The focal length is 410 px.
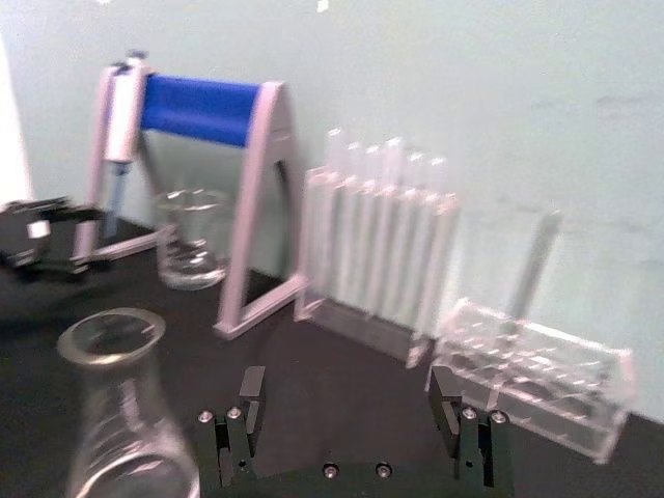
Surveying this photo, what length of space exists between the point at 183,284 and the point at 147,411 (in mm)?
342

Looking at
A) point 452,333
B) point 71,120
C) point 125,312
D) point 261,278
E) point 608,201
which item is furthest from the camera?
point 71,120

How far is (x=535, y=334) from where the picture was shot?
421 millimetres

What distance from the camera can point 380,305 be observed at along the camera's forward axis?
51.9 cm

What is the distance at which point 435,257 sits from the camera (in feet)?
1.42

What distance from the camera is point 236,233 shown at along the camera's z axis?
438mm

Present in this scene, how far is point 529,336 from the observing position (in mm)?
423

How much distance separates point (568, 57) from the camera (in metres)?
0.35

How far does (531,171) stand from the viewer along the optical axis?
1.275 feet

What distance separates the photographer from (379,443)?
337 millimetres

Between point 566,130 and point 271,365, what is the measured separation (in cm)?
35.8

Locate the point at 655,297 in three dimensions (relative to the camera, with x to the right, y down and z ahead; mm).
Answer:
(292, 43, 363)

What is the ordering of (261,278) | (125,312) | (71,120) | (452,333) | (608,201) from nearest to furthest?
(125,312) → (608,201) → (452,333) → (261,278) → (71,120)

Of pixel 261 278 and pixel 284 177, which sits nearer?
pixel 284 177

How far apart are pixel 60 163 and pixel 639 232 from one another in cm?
100.3

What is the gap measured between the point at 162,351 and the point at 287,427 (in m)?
0.17

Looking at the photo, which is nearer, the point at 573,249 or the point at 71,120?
the point at 573,249

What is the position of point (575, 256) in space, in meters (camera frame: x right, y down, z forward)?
(0.236, 0.007, 0.389)

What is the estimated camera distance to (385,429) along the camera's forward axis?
0.35m

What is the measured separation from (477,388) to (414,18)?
0.38m

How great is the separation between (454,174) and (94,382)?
0.37 m

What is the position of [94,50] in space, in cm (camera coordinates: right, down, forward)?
(-40.0, -34.0, 69.0)

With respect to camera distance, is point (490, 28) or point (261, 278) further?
point (261, 278)
